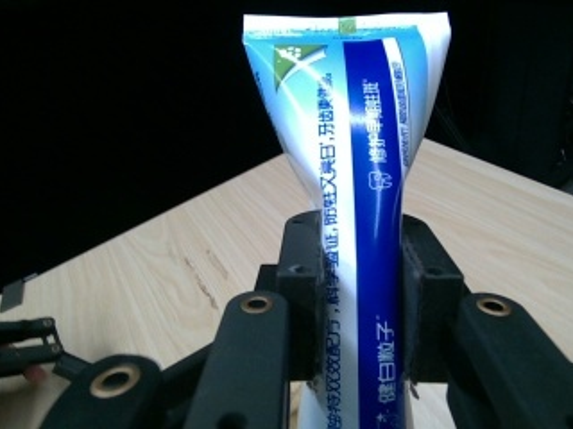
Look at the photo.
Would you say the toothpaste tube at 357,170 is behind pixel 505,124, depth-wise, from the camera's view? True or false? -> false
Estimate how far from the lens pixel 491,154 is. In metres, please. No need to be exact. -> 1.30 metres
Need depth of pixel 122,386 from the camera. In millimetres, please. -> 57 millimetres
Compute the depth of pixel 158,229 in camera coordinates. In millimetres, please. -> 487 millimetres
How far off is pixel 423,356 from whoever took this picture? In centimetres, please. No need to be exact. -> 7 centimetres
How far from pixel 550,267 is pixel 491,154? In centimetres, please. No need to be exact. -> 114 centimetres
